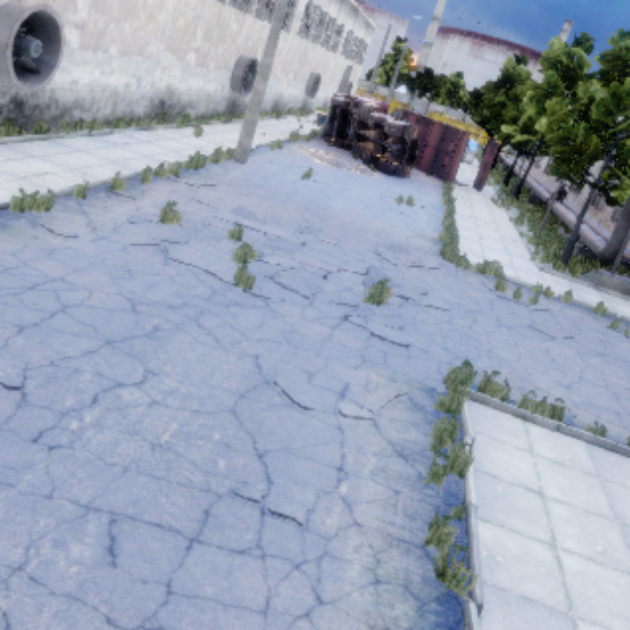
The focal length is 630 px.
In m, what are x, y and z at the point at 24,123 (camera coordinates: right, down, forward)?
(-8.05, -5.43, 17.61)

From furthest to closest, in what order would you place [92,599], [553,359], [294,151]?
[294,151], [553,359], [92,599]

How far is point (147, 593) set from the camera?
545cm

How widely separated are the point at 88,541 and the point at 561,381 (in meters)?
9.40

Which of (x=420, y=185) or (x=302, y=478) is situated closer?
(x=302, y=478)

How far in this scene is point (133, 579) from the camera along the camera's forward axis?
553cm

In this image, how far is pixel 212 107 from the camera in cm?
3087

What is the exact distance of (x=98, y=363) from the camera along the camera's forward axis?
8.22 metres

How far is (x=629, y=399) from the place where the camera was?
12488mm

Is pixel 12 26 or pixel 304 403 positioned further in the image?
pixel 12 26

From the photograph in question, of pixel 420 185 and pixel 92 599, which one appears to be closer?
pixel 92 599

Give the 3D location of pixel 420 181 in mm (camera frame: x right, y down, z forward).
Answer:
(5785, -7381, 33323)

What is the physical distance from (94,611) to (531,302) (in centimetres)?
1390

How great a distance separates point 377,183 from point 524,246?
24.2 feet

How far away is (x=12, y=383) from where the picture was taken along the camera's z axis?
288 inches

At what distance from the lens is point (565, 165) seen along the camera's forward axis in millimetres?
21677

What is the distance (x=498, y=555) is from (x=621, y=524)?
2.33m

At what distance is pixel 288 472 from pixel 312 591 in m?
1.59

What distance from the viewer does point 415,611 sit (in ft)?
19.9

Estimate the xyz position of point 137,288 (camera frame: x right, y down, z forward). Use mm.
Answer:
(-2867, -515, 10568)

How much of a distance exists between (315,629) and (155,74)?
22.5 m

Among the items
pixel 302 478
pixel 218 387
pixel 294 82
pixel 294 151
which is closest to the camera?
pixel 302 478

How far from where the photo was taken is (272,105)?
135 feet
